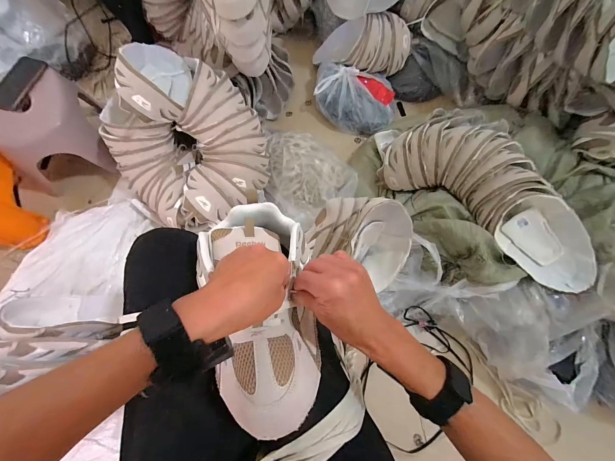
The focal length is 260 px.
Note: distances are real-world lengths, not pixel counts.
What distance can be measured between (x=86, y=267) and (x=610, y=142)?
125.0 centimetres

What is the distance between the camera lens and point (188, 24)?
2.408ft

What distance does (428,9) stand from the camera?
2.667 feet

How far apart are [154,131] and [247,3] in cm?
35.9

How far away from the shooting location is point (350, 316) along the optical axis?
0.810 ft

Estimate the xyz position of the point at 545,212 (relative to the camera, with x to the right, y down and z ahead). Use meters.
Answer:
(0.546, -0.041, 0.606)

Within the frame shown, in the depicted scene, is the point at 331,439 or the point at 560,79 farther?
the point at 560,79

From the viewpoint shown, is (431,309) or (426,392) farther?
(431,309)

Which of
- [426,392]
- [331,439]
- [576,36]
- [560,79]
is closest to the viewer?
[426,392]

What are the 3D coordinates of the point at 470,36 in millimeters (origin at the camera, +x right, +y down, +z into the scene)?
(484, -577, 785)

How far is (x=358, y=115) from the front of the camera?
0.83 meters

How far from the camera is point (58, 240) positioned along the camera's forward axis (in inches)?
24.20

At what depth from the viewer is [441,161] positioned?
2.004ft

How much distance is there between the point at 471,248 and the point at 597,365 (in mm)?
356

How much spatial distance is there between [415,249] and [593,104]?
0.56 meters

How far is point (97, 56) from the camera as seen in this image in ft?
3.06

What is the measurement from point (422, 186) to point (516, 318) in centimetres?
34.7

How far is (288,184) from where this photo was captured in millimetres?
745

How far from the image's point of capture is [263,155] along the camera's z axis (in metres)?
0.69

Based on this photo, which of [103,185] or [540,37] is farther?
[103,185]

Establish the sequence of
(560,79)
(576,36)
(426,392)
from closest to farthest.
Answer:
(426,392)
(576,36)
(560,79)

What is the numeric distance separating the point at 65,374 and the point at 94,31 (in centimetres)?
125.1

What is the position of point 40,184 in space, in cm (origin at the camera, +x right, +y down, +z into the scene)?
(-78.9, -13.6, 78.2)
